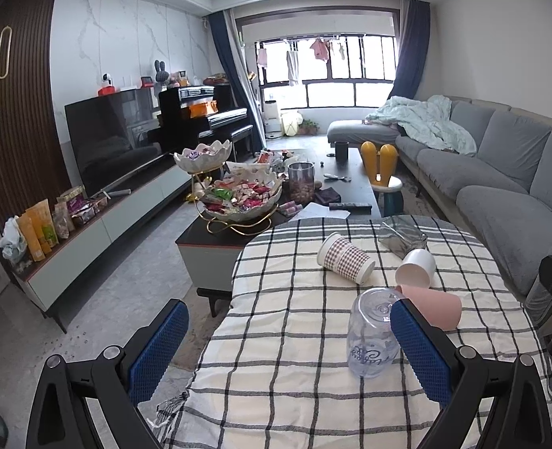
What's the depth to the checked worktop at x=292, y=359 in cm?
31

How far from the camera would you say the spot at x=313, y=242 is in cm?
55

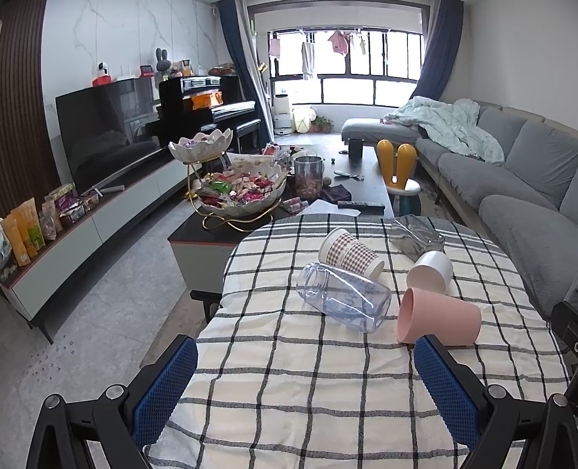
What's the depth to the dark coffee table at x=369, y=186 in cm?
102

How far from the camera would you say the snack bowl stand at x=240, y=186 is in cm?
81

